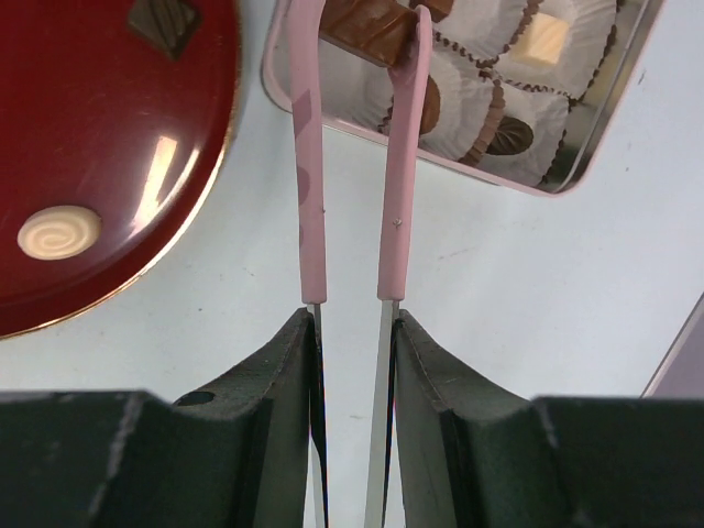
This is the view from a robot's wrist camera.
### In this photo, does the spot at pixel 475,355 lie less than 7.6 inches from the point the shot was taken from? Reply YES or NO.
NO.

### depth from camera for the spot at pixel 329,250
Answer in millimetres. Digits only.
274

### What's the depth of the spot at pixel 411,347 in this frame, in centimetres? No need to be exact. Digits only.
10

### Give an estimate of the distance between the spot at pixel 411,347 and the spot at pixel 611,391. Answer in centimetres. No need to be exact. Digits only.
37

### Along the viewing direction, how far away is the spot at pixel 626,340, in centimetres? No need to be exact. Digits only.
37

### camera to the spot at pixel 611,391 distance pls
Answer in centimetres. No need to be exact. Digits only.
39

